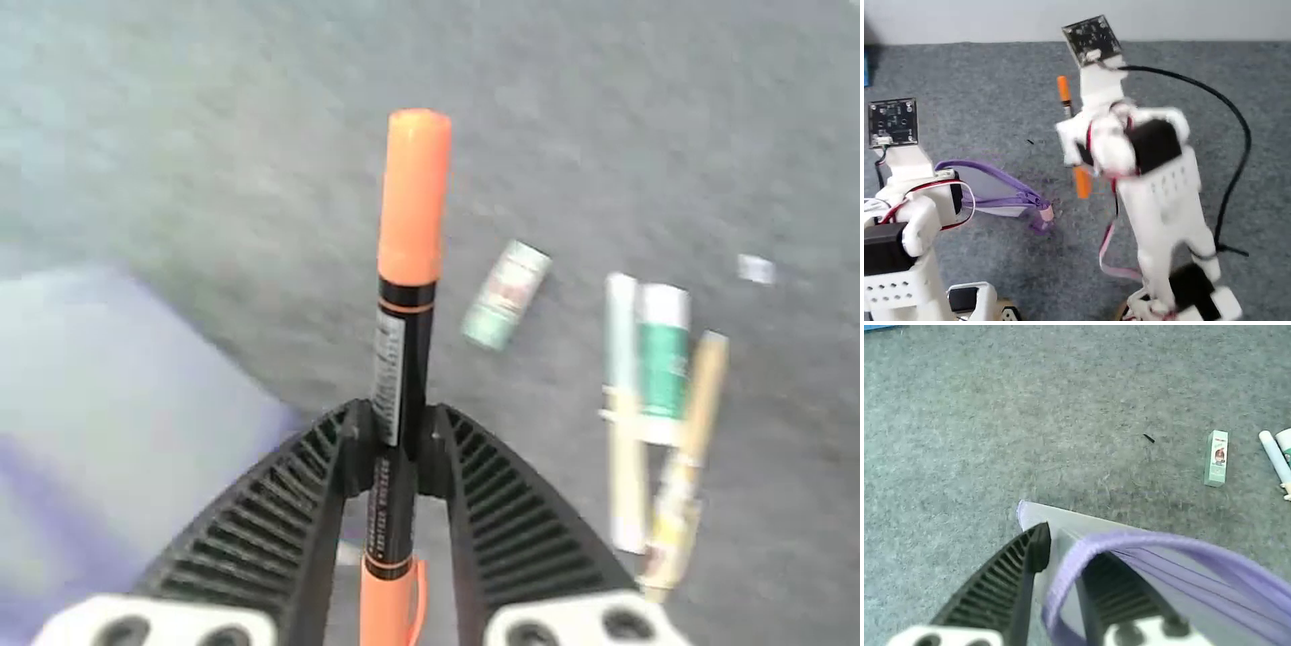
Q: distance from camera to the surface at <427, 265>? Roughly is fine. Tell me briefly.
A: Somewhere near 0.11 meters.
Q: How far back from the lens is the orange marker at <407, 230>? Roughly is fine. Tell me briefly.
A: Estimated at 0.11 meters.
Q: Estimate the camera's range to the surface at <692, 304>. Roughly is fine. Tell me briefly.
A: 0.33 meters or so.
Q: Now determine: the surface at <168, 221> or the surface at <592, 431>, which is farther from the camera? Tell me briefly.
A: Looks like the surface at <168, 221>.
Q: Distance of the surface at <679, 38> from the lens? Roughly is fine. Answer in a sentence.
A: The depth is 0.37 meters.
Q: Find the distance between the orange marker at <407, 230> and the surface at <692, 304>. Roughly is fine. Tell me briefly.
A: Somewhere around 0.27 meters.
